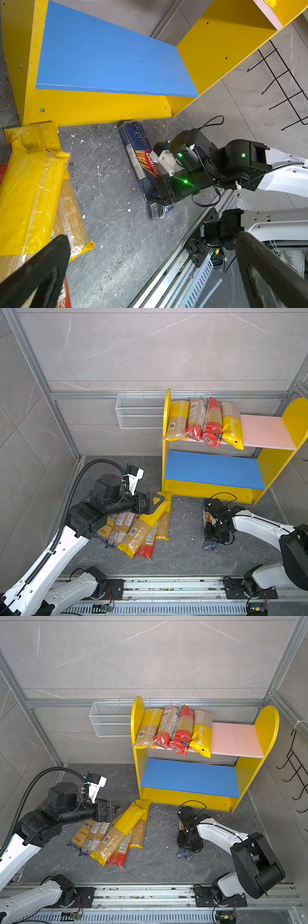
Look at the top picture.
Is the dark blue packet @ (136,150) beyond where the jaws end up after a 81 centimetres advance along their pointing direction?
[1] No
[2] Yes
[1] No
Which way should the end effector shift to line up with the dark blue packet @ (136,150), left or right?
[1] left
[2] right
[1] left
